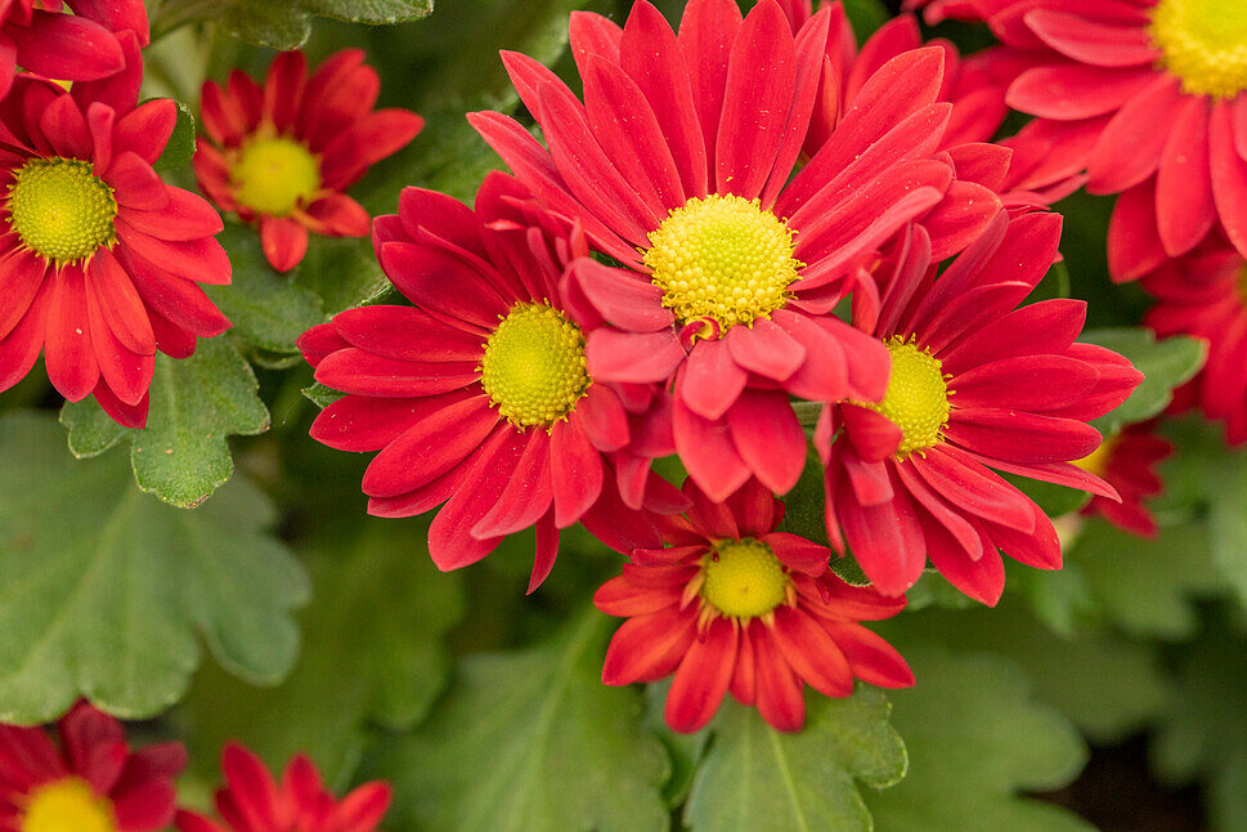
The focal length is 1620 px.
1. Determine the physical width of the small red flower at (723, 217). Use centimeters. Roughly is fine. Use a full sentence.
The small red flower at (723, 217) measures 5 cm across.
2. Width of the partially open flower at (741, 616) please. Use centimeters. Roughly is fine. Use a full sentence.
A gripper closing on the partially open flower at (741, 616) needs an opening of about 3 cm.
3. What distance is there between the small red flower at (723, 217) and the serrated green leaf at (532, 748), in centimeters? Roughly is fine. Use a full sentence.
A string stretched from the small red flower at (723, 217) to the serrated green leaf at (532, 748) would measure 8 cm.
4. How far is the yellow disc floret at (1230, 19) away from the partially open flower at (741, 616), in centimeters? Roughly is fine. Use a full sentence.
The yellow disc floret at (1230, 19) and the partially open flower at (741, 616) are 9 cm apart.
